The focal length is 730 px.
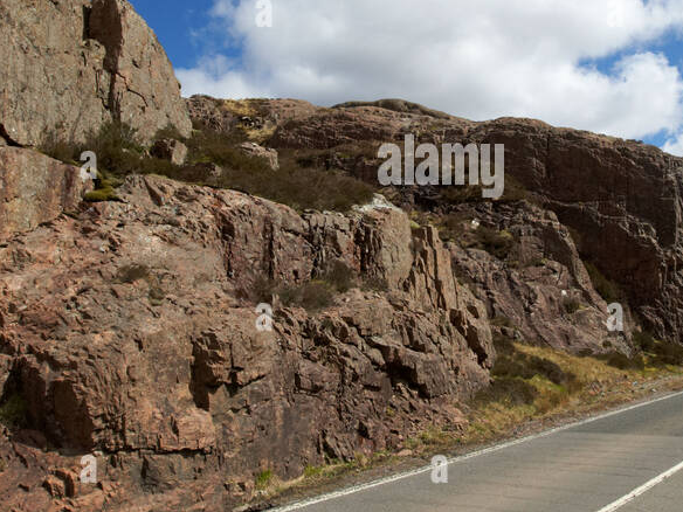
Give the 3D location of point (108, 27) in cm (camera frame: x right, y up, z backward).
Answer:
(-497, 499, -1656)

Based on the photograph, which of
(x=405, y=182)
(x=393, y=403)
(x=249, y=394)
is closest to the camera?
(x=249, y=394)

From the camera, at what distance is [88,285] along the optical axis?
405 inches

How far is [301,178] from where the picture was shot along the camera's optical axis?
17944mm

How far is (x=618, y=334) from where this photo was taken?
26.8 meters

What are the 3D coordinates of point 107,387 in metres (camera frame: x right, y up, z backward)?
(-2.66, -1.51, -9.06)

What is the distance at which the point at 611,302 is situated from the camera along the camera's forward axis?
94.4 feet

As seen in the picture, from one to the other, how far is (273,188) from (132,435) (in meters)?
8.42

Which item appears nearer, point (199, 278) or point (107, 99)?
point (199, 278)

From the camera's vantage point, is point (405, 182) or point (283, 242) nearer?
point (283, 242)

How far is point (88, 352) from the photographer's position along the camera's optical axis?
363 inches

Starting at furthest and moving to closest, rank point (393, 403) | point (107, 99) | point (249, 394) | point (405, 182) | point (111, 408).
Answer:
point (405, 182)
point (107, 99)
point (393, 403)
point (249, 394)
point (111, 408)

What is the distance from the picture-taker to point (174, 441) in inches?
368

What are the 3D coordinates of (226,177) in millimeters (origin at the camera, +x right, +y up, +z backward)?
(-2404, 1728, -16275)

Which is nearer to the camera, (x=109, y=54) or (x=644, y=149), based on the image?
(x=109, y=54)

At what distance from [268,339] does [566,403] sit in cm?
941

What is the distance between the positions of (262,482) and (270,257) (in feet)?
16.0

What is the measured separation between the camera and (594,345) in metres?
25.2

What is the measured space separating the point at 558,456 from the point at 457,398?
3.55m

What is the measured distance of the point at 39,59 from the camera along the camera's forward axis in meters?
13.5

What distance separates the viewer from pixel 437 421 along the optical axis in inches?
532

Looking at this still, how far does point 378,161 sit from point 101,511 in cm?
2485

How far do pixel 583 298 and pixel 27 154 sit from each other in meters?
20.8
